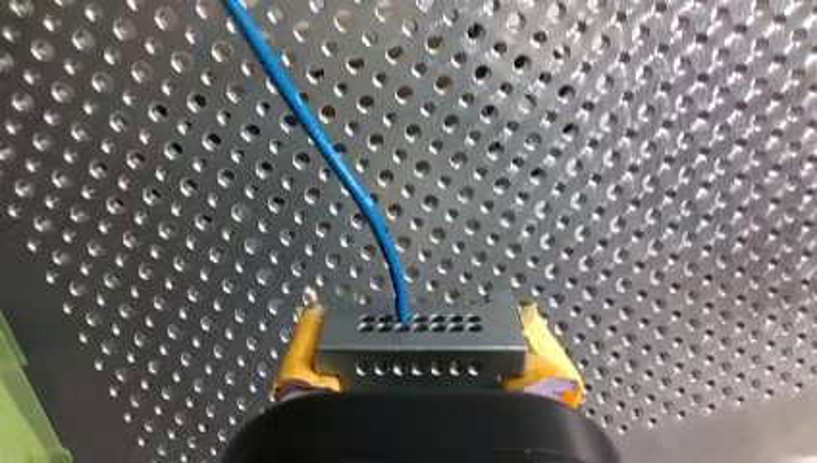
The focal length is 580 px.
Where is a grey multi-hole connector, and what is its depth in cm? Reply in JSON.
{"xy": [449, 352], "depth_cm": 11.2}
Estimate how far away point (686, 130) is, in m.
0.311
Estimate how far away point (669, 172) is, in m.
0.320
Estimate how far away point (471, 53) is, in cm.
28.8
